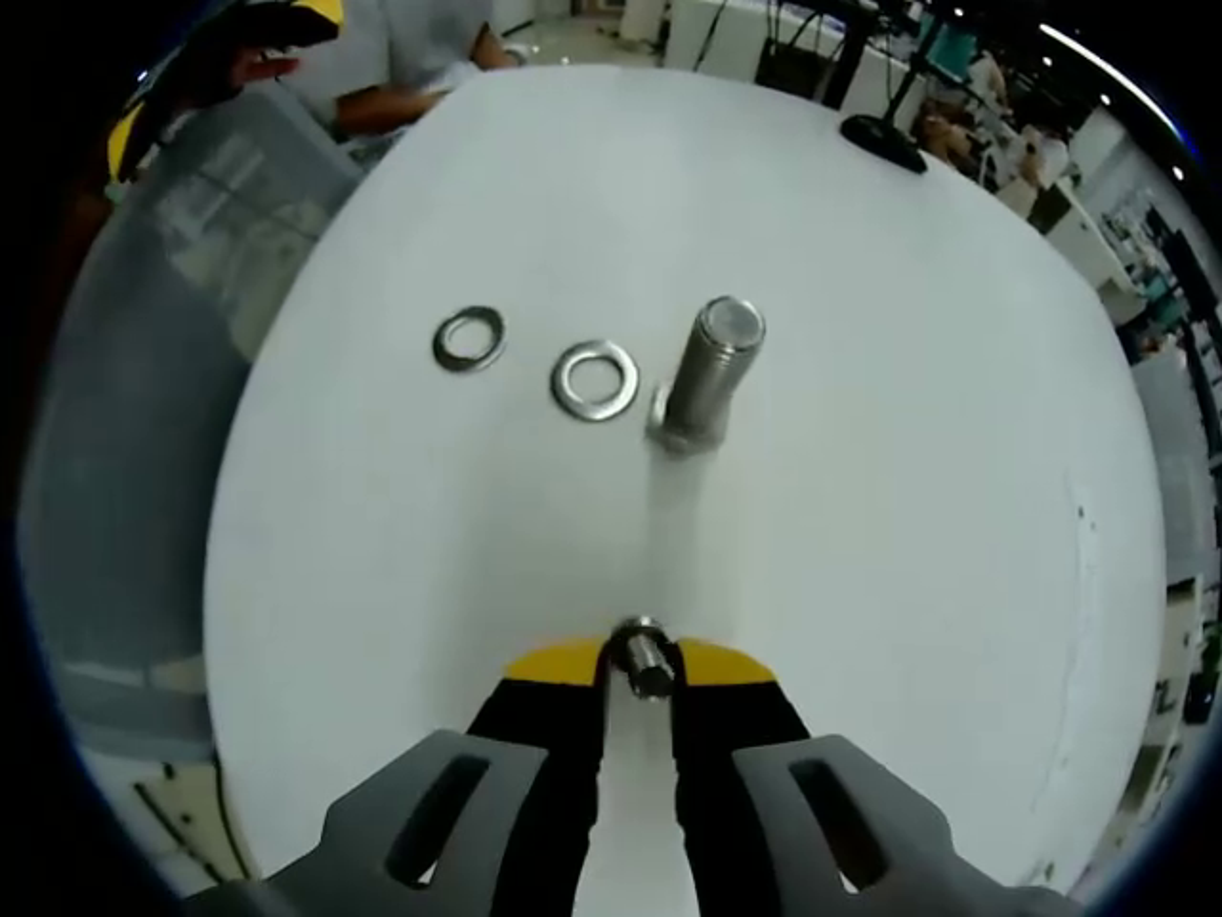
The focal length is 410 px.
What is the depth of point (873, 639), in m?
0.14
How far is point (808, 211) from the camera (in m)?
0.21
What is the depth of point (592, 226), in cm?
19.0
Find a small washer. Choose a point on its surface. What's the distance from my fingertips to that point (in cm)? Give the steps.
Where the fingertips would meet: pixel (636, 652), depth ≈ 12.5 cm
Small washer: pixel (583, 352), depth ≈ 16.4 cm
Ahead = object depth − fingertip depth = 16.4 − 12.5 = 3.9 cm
Right of the fingertips ≈ -2.1 cm
Down from the fingertips ≈ -11.0 cm
Total distance = √(ahead² + right² + down²) = √(3.9² + (-2.1)² + (-11.0)²) = 11.9 cm
